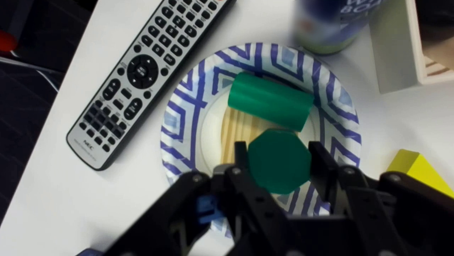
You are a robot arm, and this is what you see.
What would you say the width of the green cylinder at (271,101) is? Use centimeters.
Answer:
I'd estimate 3.0 cm.
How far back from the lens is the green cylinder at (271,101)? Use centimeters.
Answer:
It's 19.8 cm away.
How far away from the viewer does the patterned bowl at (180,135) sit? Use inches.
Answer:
Close to 8.5 in.
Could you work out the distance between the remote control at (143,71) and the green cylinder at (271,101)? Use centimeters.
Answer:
Close to 11.5 cm.
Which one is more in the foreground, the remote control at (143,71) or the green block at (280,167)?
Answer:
The green block, it seems.
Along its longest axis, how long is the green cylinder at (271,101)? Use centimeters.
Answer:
It comes to about 6.2 cm.
